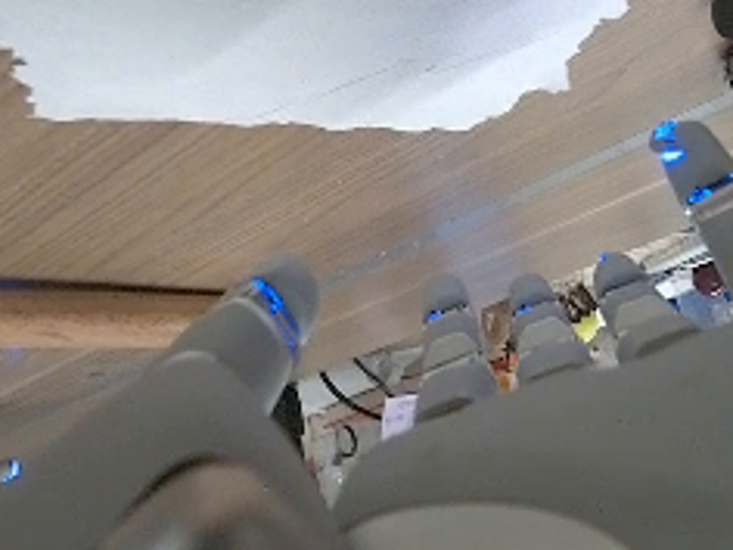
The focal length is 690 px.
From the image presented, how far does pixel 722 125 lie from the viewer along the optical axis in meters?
0.382

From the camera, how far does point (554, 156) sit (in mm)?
370

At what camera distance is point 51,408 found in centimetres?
66.1

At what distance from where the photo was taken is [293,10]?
21.0 centimetres

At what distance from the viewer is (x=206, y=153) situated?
0.930ft

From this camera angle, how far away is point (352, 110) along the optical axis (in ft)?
0.905

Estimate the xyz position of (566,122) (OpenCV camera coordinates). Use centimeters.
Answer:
(10.1, -7.0, 33.0)

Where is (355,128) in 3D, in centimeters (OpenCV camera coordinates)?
(-0.4, -5.8, 29.0)

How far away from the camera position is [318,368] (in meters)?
0.841

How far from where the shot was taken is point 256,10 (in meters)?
0.206

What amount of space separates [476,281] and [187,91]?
0.396 metres

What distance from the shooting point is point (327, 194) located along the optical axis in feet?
1.149

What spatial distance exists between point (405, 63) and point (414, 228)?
188 mm

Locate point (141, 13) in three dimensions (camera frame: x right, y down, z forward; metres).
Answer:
(-0.064, -0.070, 0.198)
